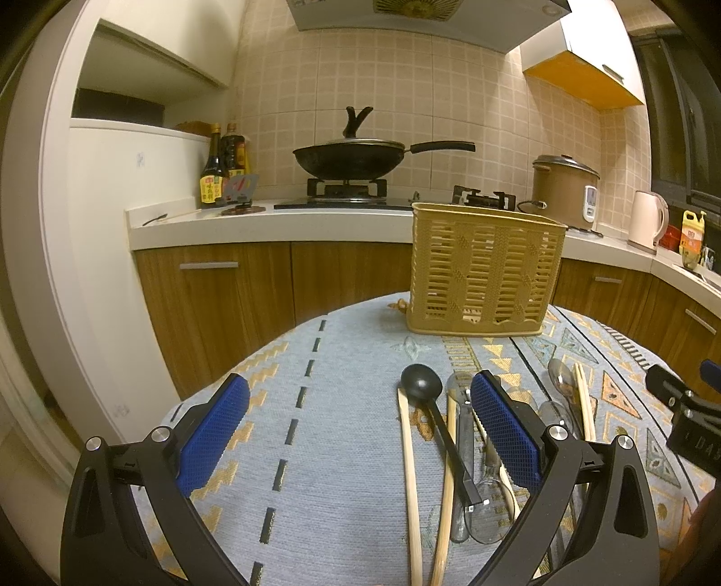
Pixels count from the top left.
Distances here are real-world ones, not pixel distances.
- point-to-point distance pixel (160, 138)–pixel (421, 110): 89.6 cm
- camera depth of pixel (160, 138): 49.0 cm
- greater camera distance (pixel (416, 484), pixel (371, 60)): Pixel (371, 60)
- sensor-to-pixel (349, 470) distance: 16.3 cm
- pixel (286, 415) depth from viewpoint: 20.7 cm
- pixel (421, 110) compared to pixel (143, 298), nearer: Pixel (143, 298)
